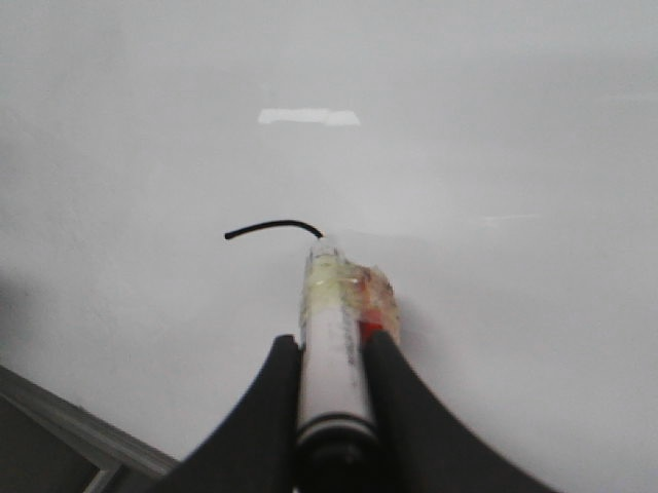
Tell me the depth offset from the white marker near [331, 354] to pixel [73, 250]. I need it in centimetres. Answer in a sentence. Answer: The range offset of pixel [73, 250] beyond the white marker near [331, 354] is 20.4 cm.
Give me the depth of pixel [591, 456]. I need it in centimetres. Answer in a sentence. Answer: Along the camera's viewing axis, pixel [591, 456] is 17.3 cm out.
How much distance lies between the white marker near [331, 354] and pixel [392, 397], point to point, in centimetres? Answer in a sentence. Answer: The actual distance between the white marker near [331, 354] and pixel [392, 397] is close to 1.8 cm.
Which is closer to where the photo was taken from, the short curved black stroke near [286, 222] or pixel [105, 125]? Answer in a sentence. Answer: Looking at the short curved black stroke near [286, 222] and pixel [105, 125], what sits nearer the lens is the short curved black stroke near [286, 222].
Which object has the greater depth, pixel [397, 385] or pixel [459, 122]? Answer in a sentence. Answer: Checking pixel [397, 385] against pixel [459, 122], the farther from the camera turns out to be pixel [459, 122].
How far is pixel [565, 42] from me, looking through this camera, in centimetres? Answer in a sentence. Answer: In this image, the depth of pixel [565, 42] is roughly 15.4 cm.
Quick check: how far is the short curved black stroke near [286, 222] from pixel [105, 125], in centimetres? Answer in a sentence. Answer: In the real scene, the short curved black stroke near [286, 222] and pixel [105, 125] are separated by 12.4 cm, point to point.
